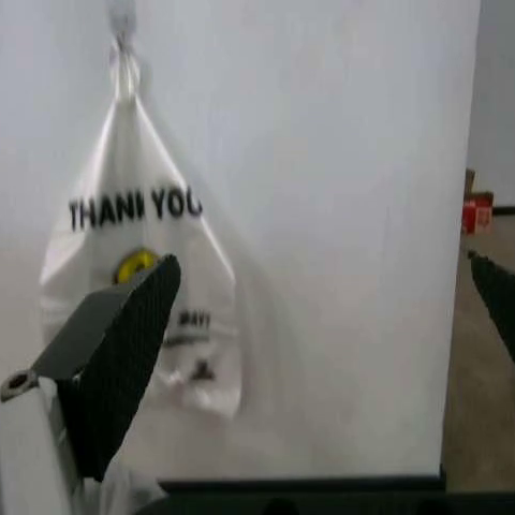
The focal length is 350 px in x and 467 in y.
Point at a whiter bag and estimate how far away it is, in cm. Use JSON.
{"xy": [132, 211], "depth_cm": 53.2}
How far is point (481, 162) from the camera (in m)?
2.551
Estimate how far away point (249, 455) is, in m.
0.638
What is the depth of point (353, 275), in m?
0.571
